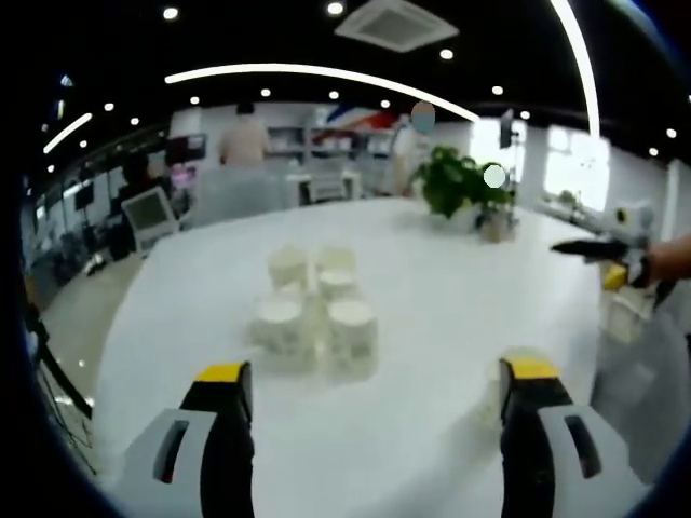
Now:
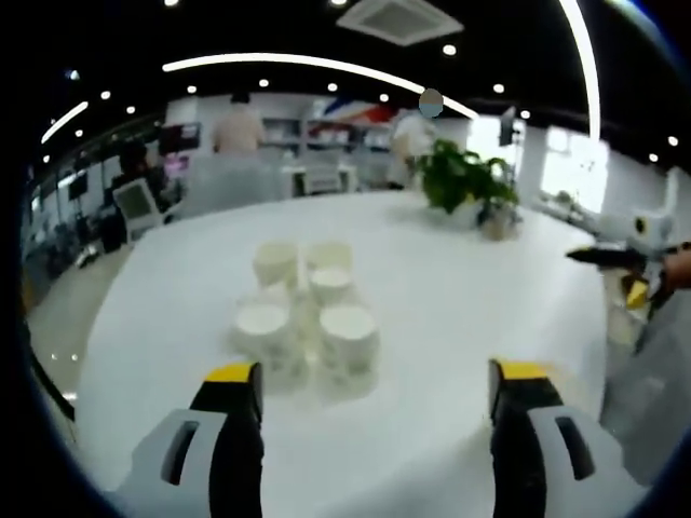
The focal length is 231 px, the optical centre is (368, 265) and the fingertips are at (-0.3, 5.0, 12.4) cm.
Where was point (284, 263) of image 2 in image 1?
[295, 267]
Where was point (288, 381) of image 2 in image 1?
[299, 369]
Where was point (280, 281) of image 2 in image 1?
[293, 282]
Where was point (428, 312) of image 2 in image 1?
[425, 309]
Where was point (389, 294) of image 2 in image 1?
[390, 293]
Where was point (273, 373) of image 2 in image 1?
[286, 361]
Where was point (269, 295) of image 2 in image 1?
[283, 294]
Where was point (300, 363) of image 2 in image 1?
[311, 352]
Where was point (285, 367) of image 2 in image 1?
[297, 355]
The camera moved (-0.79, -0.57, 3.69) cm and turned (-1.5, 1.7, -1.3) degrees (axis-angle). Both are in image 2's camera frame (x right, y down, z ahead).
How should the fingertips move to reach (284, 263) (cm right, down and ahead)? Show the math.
In image 1: (295, 267)
Lens distortion: small
With the camera's turn undone = (295, 267) rotated by (1.5, -1.7, 1.3) degrees = (287, 259)
Parallax in y = 259 - 263 = -4 px, too small to triangulate
Estimated depth ≈ 28.3 cm
Right of the camera ≈ -10.8 cm
Down from the camera ≈ -0.2 cm
From the fingertips = (right, down, depth) - fingertips = (-10.8, -0.2, 28.3) - (-0.3, 5.0, 12.4) = (-10.5, -5.2, 15.9) cm
Between the fingers? no
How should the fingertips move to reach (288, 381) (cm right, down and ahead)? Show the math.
In image 1: (299, 369)
Lens distortion: too large to triangulate
Estimated depth ≈ 20.3 cm
Right of the camera ≈ -8.1 cm
Down from the camera ≈ 11.8 cm
From the fingertips = (right, down, depth) - fingertips = (-8.1, 11.8, 20.3) - (-0.3, 5.0, 12.4) = (-7.8, 6.8, 7.9) cm
Between the fingers? no
